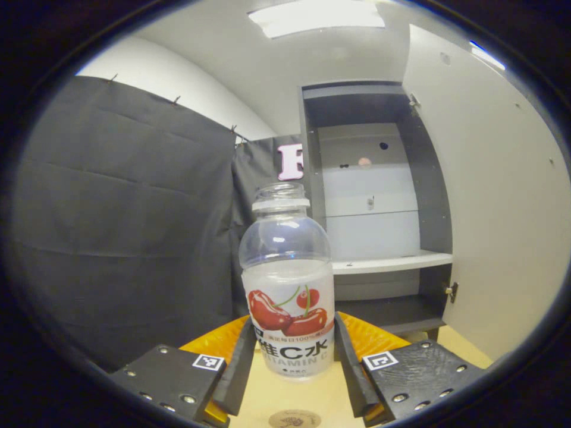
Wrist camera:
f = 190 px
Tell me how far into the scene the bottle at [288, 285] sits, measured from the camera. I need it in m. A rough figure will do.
About 0.10 metres.

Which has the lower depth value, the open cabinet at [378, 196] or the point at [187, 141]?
The open cabinet at [378, 196].

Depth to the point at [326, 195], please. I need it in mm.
About 750 millimetres.

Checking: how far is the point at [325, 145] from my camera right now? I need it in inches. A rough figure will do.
About 31 inches.

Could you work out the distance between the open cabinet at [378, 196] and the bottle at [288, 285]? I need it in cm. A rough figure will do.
About 70 centimetres.

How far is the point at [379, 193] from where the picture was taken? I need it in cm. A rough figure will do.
About 69 centimetres.

